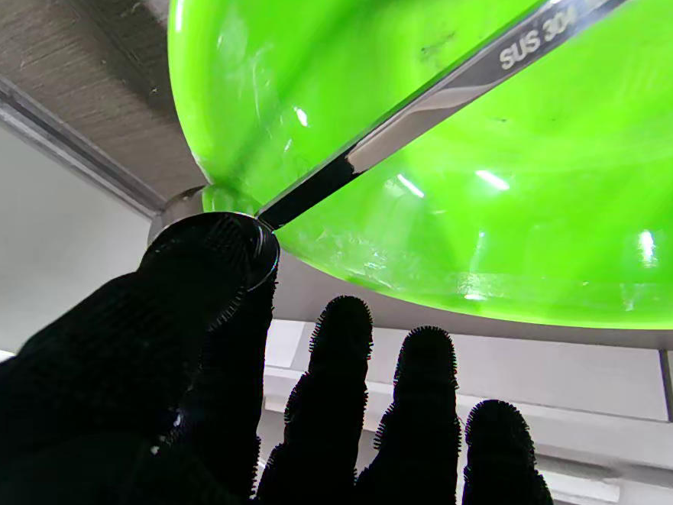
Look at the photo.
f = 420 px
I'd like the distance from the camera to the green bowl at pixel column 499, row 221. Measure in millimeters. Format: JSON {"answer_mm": 157}
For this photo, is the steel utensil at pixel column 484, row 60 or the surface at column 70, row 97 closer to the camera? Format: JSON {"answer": "steel utensil at pixel column 484, row 60"}
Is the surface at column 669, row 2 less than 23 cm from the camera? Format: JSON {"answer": true}
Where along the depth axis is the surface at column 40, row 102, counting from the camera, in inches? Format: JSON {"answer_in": 6.8}
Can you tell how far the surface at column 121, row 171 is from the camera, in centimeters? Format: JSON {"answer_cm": 22.1}
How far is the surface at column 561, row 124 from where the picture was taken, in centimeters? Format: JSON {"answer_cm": 13.9}
